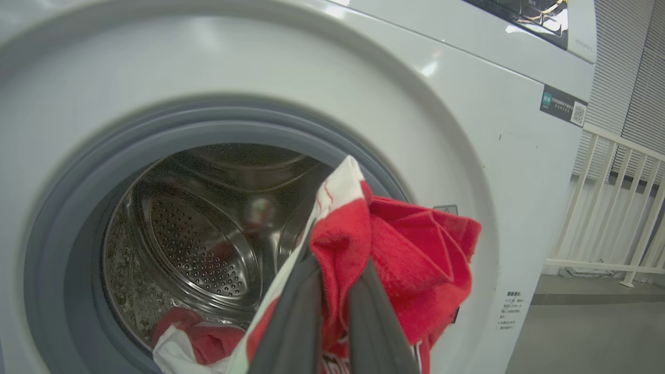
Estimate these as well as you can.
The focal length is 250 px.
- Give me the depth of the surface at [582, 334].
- I'd estimate 102.9 centimetres.
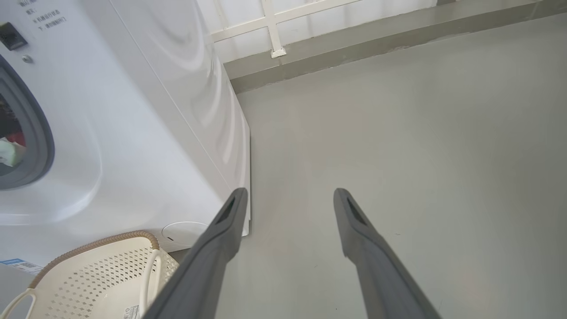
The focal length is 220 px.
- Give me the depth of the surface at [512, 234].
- I'd estimate 40.4 centimetres.
